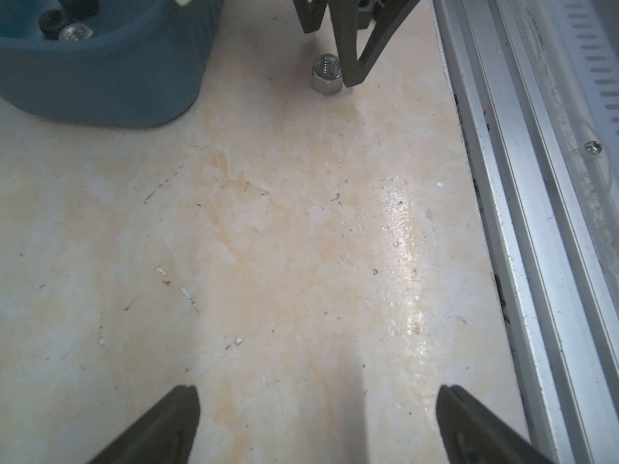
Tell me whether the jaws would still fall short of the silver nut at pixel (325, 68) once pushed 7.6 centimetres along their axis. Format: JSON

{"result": true}

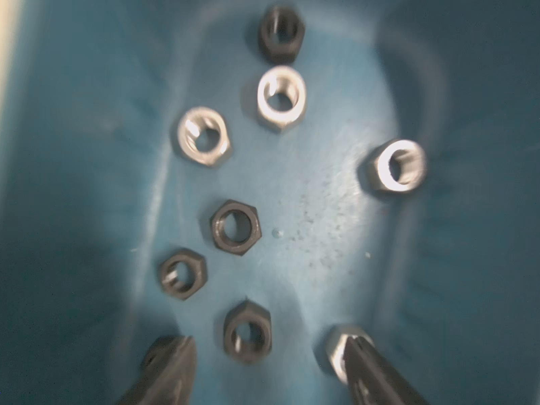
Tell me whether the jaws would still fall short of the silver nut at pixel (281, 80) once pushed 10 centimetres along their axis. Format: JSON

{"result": false}

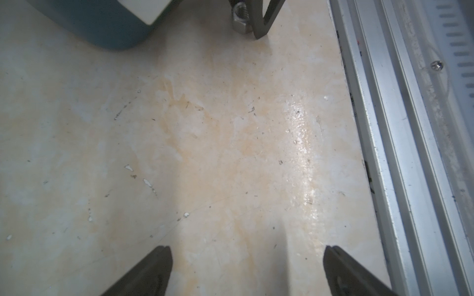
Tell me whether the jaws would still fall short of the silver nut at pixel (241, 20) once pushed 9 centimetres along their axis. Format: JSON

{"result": true}

